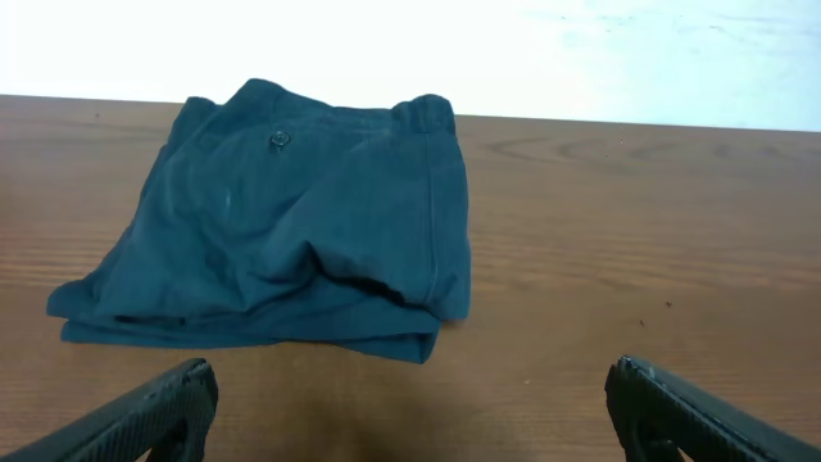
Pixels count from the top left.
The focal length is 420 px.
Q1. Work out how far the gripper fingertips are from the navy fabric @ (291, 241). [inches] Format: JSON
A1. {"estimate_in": 6.7}

